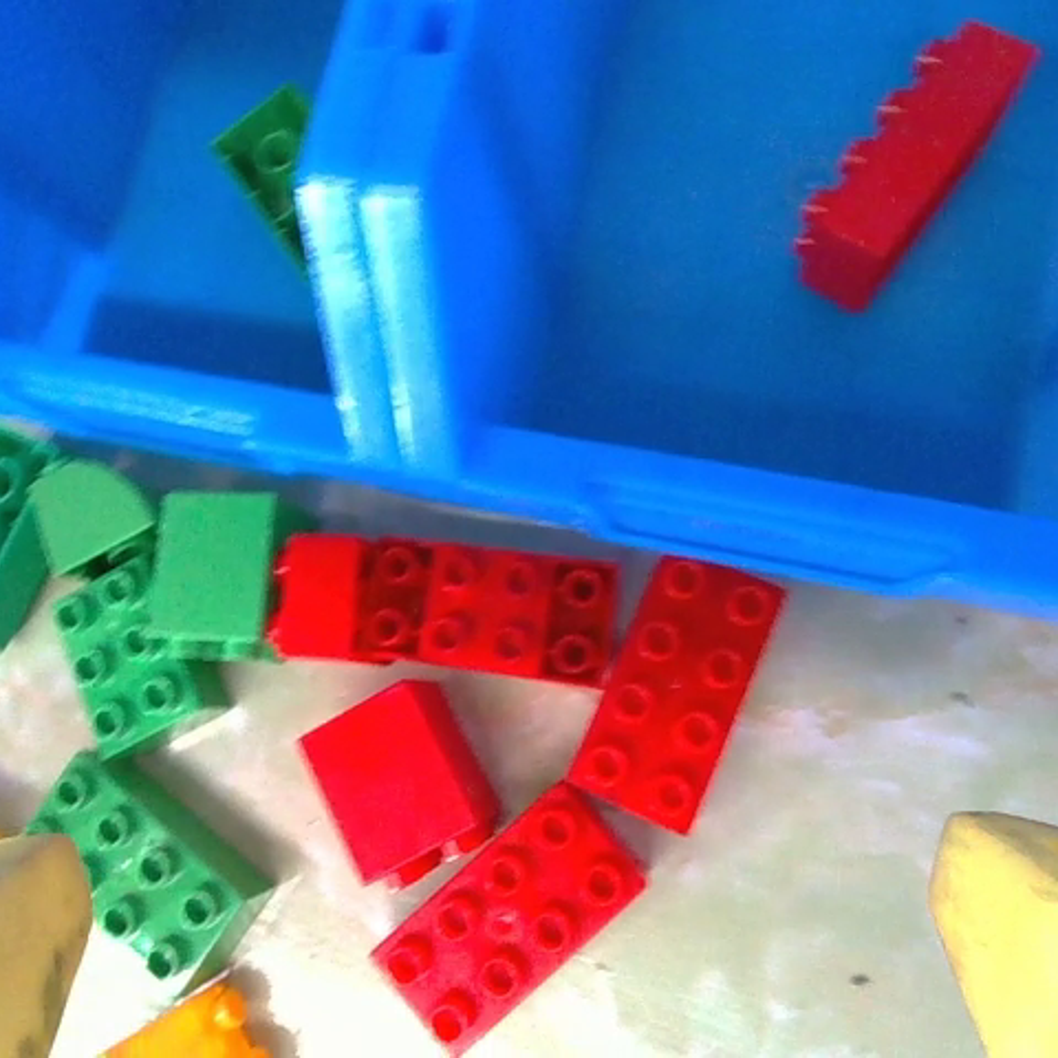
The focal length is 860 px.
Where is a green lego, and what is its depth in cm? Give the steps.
Location: (179, 893)
Edge pixels: (53, 791), (233, 947)
Apparent size = √((233 − 53)² + (947 − 791)²) = 238 px
Real size ≈ 6.4 cm
Depth = focal length × real size / apparent size = 860 × 6.4 / 238 = 23.1 cm
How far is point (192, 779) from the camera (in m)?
0.246
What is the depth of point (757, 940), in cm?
21.0
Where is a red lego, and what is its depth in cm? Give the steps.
Location: (865, 221)
Edge pixels: (878, 135), (951, 188)
Apparent size = √((951 − 878)² + (188 − 135)²) = 90 px
Real size ≈ 2.2 cm
Depth = focal length × real size / apparent size = 860 × 2.2 / 90 = 21.0 cm
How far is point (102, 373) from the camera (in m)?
0.213
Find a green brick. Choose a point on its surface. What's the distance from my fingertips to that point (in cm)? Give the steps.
Where the fingertips would meet: pixel (507, 866), depth ≈ 9.3 cm
Green brick: pixel (144, 695), depth ≈ 22.9 cm
Ahead = object depth − fingertip depth = 22.9 − 9.3 = 13.6 cm
Right of the fingertips ≈ -9.4 cm
Down from the fingertips ≈ 0.8 cm
Straight-line distance = √(ahead² + right² + down²) = √(13.6² + (-9.4)² + 0.8²) = 16.6 cm
